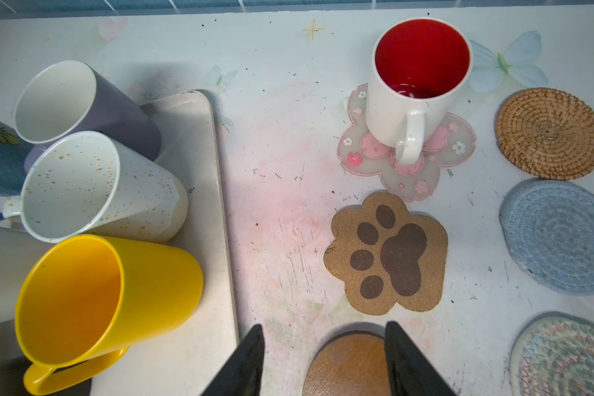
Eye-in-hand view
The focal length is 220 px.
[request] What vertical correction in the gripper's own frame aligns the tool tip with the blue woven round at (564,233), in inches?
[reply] 1.3 in down
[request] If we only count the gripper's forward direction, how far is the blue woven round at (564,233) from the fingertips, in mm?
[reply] 126 mm
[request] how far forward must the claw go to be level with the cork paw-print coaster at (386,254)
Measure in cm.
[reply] 12.7 cm
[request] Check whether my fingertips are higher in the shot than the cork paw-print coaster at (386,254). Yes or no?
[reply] No
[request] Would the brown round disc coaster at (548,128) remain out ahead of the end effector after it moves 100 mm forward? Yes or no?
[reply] Yes
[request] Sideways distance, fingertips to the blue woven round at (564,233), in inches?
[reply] 9.6 in to the right
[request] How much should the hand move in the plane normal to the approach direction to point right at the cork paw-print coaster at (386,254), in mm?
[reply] 69 mm to the right, 61 mm down
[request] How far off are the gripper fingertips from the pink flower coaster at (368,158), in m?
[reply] 0.209 m
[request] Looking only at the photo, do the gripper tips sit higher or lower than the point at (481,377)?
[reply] Higher
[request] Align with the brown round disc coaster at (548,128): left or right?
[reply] Right
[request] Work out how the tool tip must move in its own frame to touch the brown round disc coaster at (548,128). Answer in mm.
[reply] 258 mm to the right, 49 mm up, 201 mm forward
